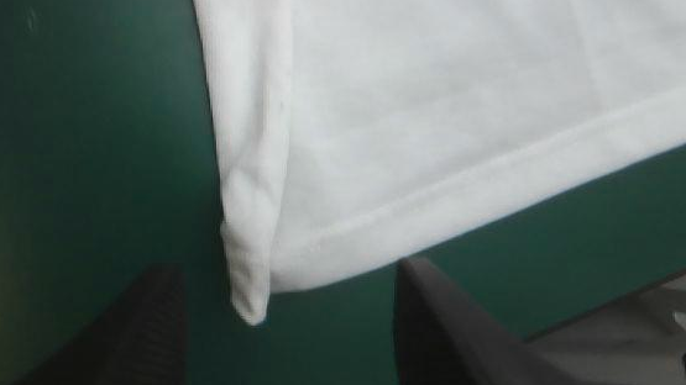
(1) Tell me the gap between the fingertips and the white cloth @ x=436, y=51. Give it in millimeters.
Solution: Approximately 133 millimeters
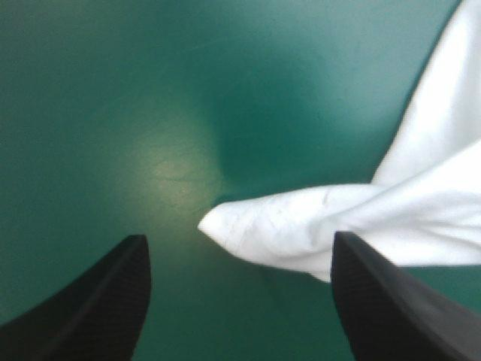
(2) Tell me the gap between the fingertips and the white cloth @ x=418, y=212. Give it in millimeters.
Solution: Approximately 78 millimeters
